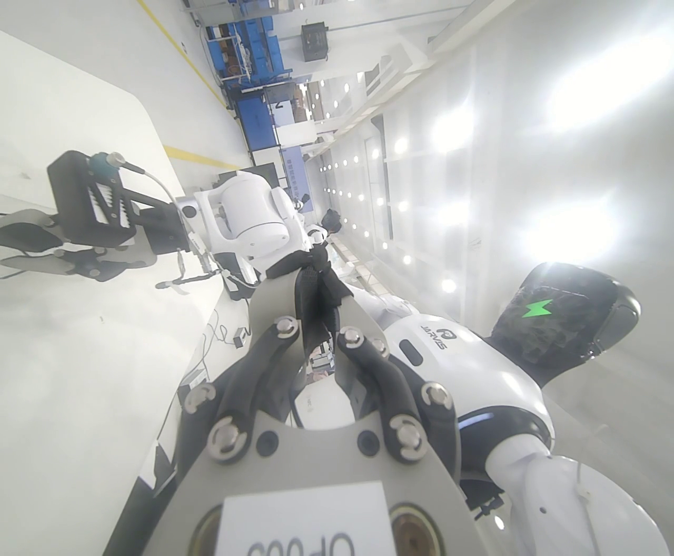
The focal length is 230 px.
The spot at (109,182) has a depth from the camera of 0.19m.
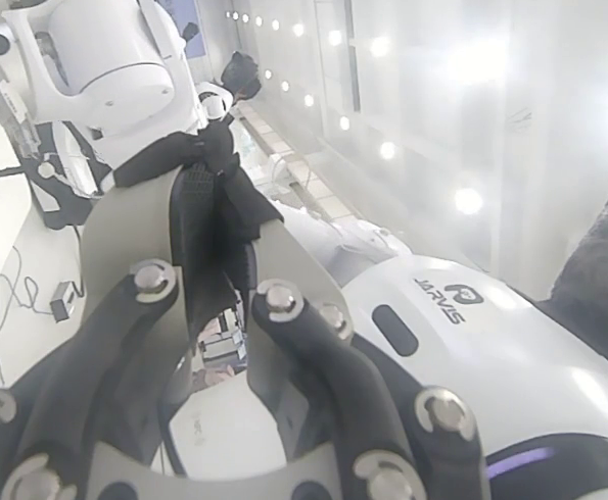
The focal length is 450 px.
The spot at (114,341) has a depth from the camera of 0.08m.
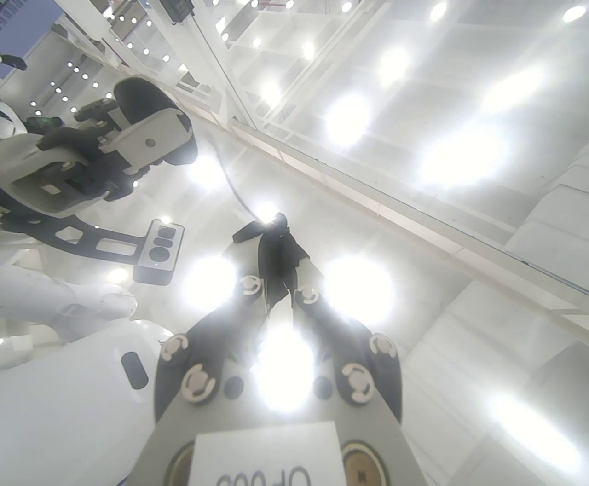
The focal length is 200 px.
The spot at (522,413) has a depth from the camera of 1.68m.
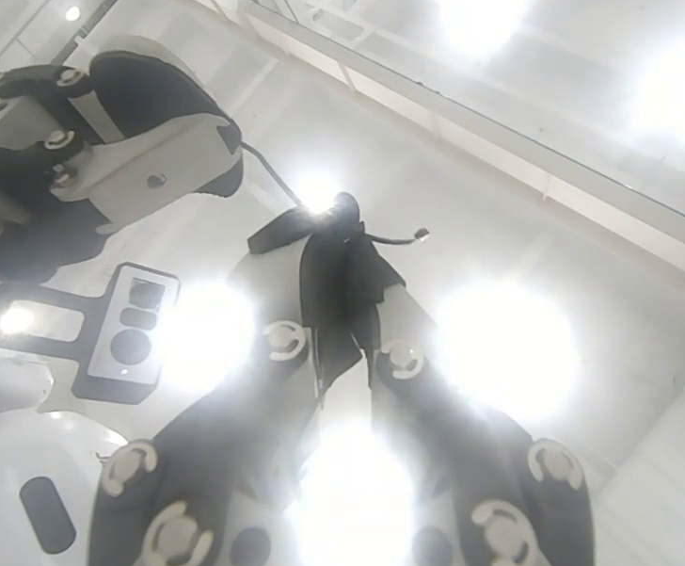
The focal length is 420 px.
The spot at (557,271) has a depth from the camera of 3.00m.
